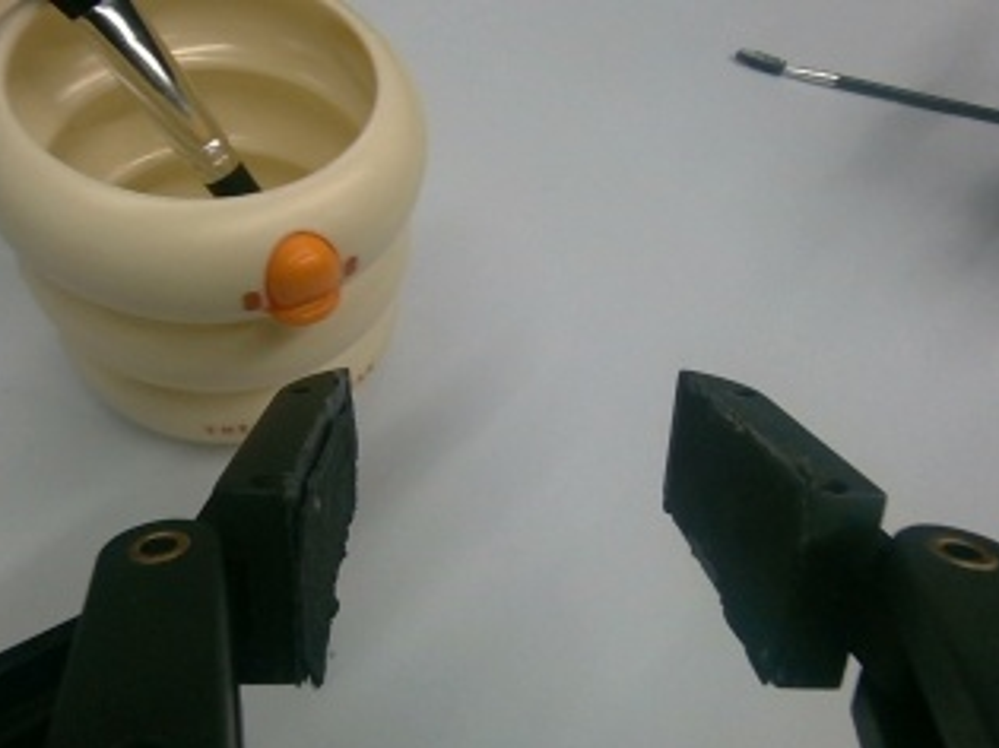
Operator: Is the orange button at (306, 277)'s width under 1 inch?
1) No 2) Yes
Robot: 2
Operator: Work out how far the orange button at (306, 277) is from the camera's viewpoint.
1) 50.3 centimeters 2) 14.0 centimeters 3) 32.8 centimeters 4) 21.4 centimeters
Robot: 2
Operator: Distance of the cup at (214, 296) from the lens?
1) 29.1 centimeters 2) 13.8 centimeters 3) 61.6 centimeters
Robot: 2
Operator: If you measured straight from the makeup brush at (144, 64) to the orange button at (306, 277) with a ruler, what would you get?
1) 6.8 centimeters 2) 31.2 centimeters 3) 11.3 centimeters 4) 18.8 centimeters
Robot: 1
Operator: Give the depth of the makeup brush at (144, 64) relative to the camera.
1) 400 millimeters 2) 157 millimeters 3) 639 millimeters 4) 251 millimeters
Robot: 2
